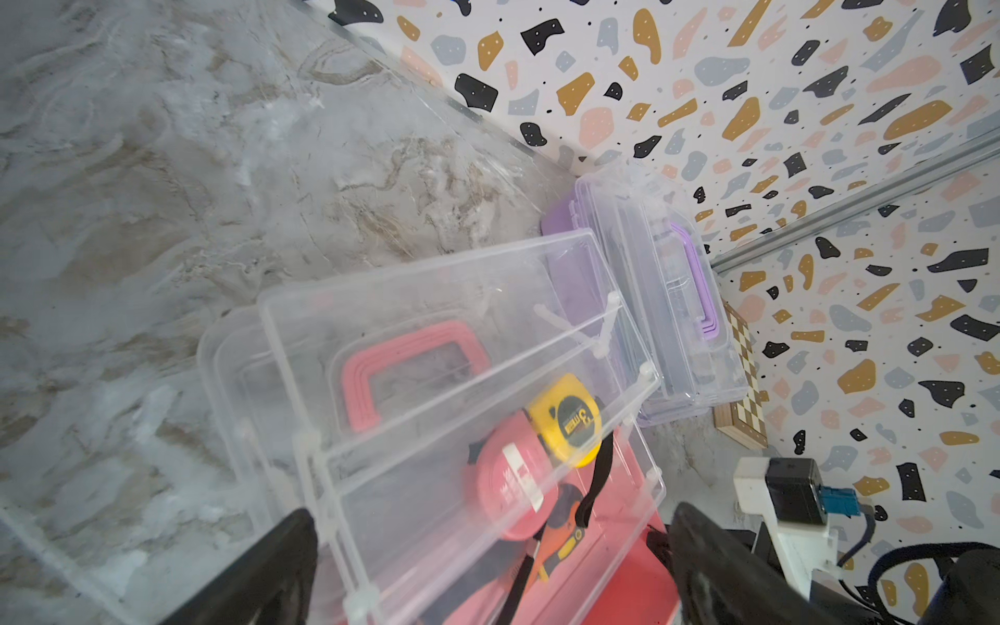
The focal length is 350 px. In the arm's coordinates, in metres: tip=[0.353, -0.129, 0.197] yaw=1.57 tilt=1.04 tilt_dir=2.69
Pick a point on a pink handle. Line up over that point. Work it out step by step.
Pink handle: pixel (366, 370)
Where the gripper would land: (328, 506)
Error right in the image ≈ 0.011 m
Error up in the image ≈ 0.089 m
Image right, in the arm's axes = (cos(yaw), sin(yaw)) = (cos(1.57), sin(1.57)) = (0.001, 1.000)
Image up, in the arm's axes = (-sin(yaw), cos(yaw)) = (-1.000, 0.001)
Move = error right * image right + error up * image up = 0.011 * (0.001, 1.000) + 0.089 * (-1.000, 0.001) = (-0.089, 0.011) m
New position = tip + move = (0.353, -0.129) + (-0.089, 0.011) = (0.264, -0.118) m
Distance to move = sqrt((-0.089)^2 + 0.011^2) = 0.090 m
Lined up before the move (within 0.02 m)? 0.090 >= 0.02, so no
